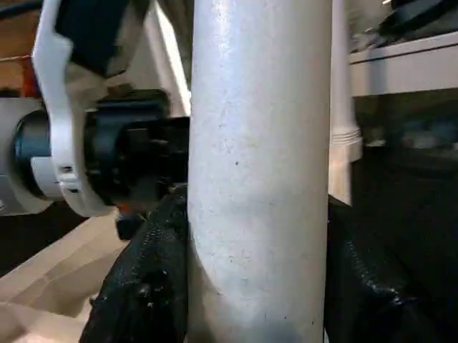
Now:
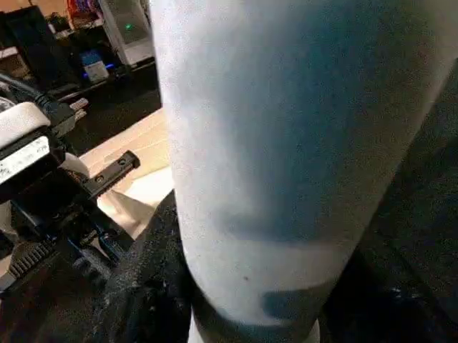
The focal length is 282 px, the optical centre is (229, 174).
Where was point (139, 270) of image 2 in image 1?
on the gripper
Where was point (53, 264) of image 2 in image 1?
out of view
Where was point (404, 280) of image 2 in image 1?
on the gripper
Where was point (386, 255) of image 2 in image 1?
on the gripper
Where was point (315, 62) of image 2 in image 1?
out of view
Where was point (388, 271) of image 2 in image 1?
on the gripper
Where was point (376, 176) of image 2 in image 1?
on the gripper
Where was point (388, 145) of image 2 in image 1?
on the gripper
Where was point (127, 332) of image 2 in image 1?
on the gripper
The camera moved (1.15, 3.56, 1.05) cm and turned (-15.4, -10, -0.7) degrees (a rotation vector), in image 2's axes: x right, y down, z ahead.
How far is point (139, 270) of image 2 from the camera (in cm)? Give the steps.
In image 1: it moves with the camera, so can't triangulate
Estimated depth ≈ 6.7 cm
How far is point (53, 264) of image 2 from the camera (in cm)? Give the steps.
In image 1: out of view, so can't triangulate
Estimated depth ≈ 28.8 cm
